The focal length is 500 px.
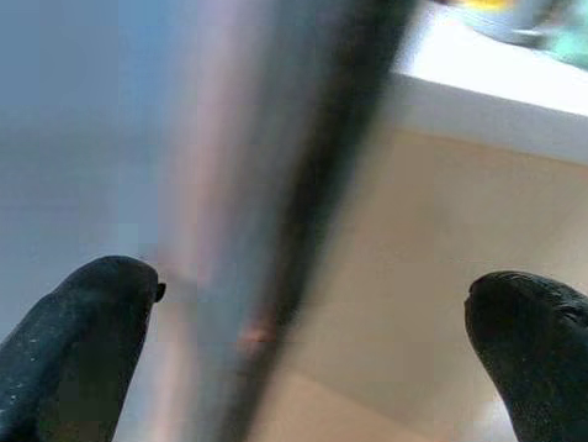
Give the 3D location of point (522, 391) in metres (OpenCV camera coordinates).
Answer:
(0.039, 0.029, 0.085)

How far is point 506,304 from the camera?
3.58 inches

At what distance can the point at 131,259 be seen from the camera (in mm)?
95

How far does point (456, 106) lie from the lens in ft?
1.026

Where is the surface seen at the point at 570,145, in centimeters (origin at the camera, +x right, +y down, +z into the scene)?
(18.6, -5.1, 34.4)

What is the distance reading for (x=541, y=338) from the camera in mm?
80

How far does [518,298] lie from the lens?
87mm

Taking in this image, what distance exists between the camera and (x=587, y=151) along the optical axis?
34.8 cm

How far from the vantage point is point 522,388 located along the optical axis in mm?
85

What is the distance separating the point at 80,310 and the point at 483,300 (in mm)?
73

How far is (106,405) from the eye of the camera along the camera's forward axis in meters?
0.076

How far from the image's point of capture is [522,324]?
86 mm

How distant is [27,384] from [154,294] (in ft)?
0.141

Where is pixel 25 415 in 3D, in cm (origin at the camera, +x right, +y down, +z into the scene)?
(-3.1, 2.2, 5.5)
